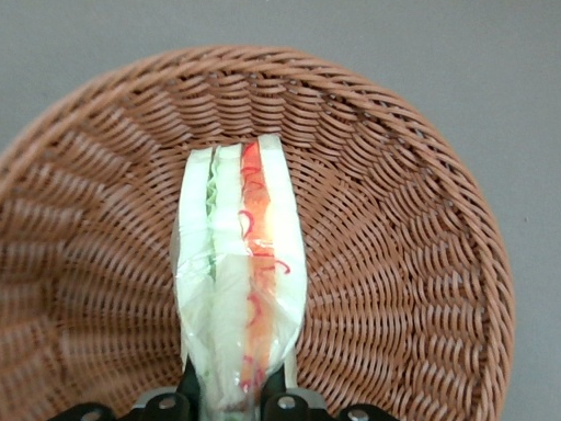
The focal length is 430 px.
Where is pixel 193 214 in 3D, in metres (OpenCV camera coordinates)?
(-0.033, 0.002, 0.161)

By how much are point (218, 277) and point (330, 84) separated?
121 mm

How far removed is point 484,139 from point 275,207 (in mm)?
196

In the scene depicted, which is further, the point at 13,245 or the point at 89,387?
the point at 89,387

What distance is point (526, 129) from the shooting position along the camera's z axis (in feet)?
0.968

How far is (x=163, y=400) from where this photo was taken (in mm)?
114

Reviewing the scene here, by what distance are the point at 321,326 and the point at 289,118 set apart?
0.125 metres

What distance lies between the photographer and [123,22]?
265 mm

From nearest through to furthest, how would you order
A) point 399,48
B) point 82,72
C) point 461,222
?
point 461,222
point 82,72
point 399,48

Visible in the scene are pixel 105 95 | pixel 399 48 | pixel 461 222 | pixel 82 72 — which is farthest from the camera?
pixel 399 48

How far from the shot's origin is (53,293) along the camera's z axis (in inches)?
9.59

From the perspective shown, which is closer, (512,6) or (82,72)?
(82,72)

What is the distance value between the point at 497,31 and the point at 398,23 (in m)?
0.069

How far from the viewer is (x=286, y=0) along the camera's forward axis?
0.278 metres

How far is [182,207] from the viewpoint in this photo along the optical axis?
0.163 m

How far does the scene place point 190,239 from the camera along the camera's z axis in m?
0.156

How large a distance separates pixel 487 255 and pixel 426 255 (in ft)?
0.121

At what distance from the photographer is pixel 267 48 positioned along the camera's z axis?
21.8cm

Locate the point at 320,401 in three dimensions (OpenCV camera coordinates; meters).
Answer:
(0.012, 0.057, 0.123)

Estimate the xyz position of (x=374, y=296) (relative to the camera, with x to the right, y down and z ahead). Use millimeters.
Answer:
(58, 53, 260)

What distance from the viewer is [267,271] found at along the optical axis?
0.491 feet

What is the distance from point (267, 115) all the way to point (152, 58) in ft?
0.221

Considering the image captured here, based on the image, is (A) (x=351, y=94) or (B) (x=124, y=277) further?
(B) (x=124, y=277)
